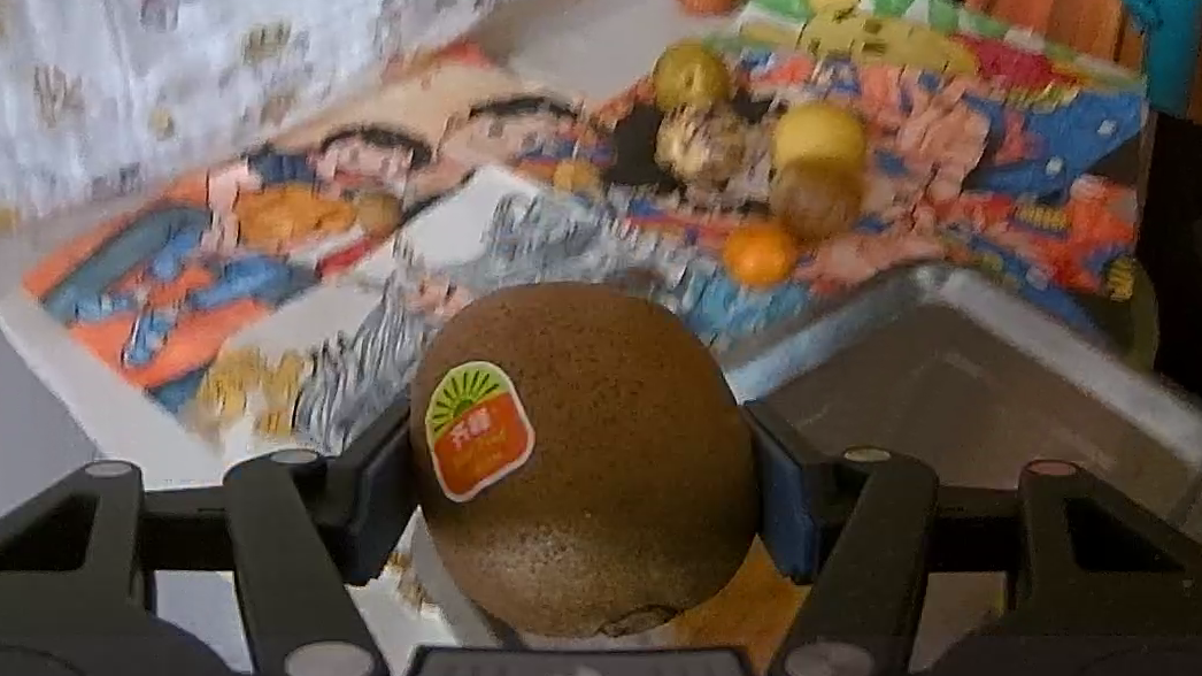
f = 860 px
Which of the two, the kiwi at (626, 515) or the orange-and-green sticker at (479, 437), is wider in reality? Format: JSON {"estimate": "kiwi"}
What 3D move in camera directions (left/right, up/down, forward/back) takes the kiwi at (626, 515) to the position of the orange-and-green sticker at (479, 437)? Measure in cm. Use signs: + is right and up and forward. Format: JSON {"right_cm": -2.1, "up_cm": 0.9, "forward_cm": 0.7}
